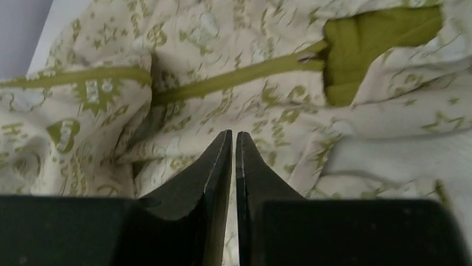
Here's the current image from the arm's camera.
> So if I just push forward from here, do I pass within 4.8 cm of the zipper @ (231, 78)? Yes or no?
no
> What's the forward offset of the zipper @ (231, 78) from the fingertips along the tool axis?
5.4 in
